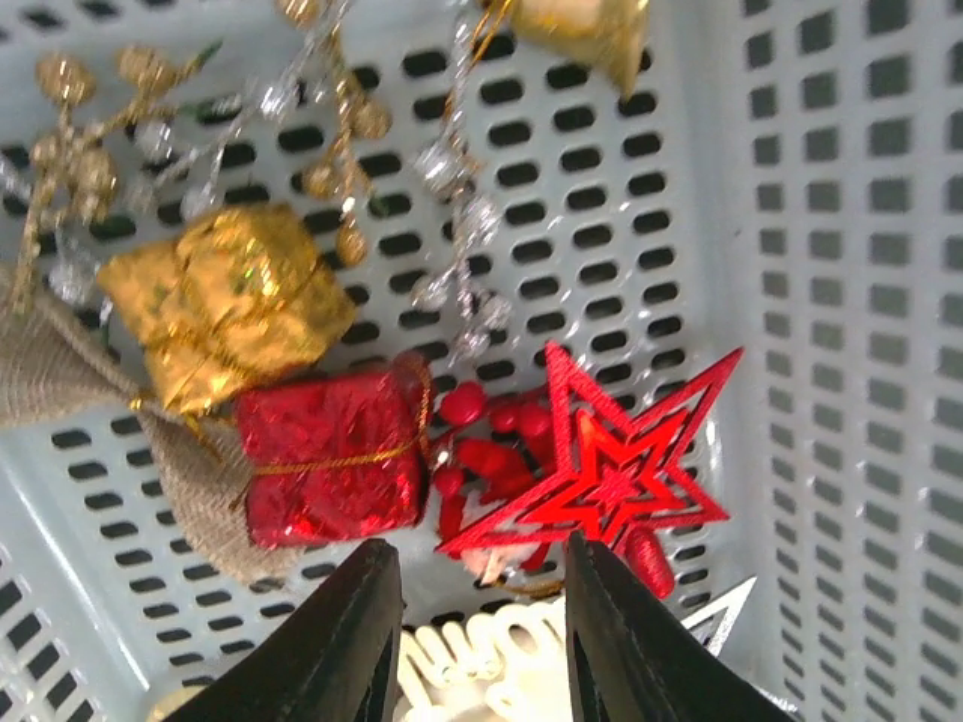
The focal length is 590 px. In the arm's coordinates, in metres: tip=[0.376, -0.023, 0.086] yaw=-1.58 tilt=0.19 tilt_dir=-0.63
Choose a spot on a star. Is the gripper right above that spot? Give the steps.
Star: pixel (590, 497)
Spot straight below the gripper: (463, 429)
Error right in the image ≈ 0.032 m
Error up in the image ≈ -0.015 m
Image right, in the arm's axes = (cos(yaw), sin(yaw)) = (cos(-1.58), sin(-1.58)) = (-0.009, -1.000)
Image up, in the arm's axes = (-sin(yaw), cos(yaw)) = (1.000, -0.009)
Move = error right × image right + error up × image up = 0.032 × (-0.009, -1.000) + (-0.015) × (1.000, -0.009) = (-0.015, -0.032) m
New position = tip + move = (0.376, -0.023) + (-0.015, -0.032) = (0.361, -0.055) m
Distance to move = √((-0.015)² + (-0.032)²) = 0.035 m
Lined up (within 0.02 m)? 0.035 ≥ 0.02, so no
